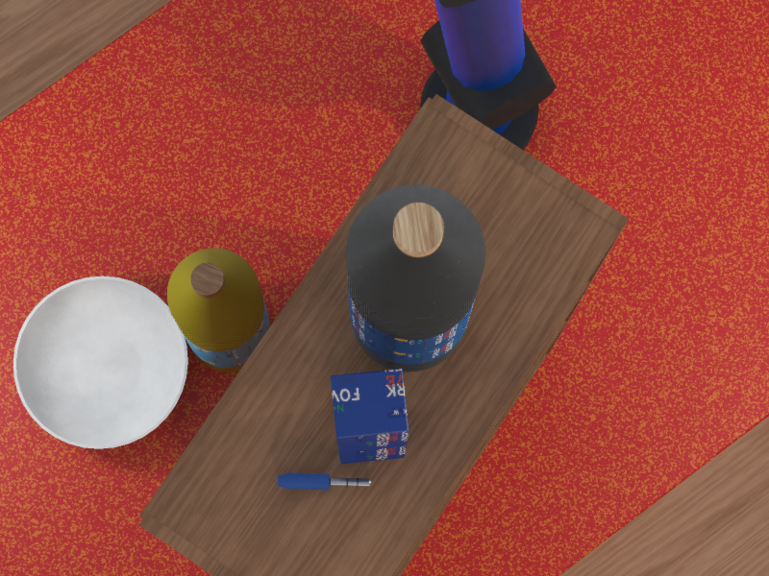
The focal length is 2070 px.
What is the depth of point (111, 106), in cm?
222.8
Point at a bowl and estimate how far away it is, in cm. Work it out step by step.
Pixel: (100, 362)
Edges: (61, 286), (138, 439)
Size in pixels = √((138 - 61)² + (439 - 286)²) = 171 px
True size ≈ 17.7 cm
Distance = focal length × true size / size in pixels = 2070 × 17.7 / 171 = 214.3 cm
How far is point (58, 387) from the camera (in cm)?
216.6
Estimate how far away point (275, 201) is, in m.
2.211
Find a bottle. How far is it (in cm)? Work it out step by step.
Pixel: (218, 307)
Edges: (182, 331), (260, 286)
Size in pixels = √((260 - 182)² + (331 - 286)²) = 90 px
True size ≈ 8.4 cm
Distance = focal length × true size / size in pixels = 2070 × 8.4 / 90 = 193.2 cm
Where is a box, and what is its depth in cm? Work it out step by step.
Pixel: (370, 416)
Edges: (334, 420), (406, 412)
Size in pixels = √((406 - 334)² + (420 - 412)²) = 72 px
True size ≈ 4.6 cm
Distance = focal length × true size / size in pixels = 2070 × 4.6 / 72 = 132.2 cm
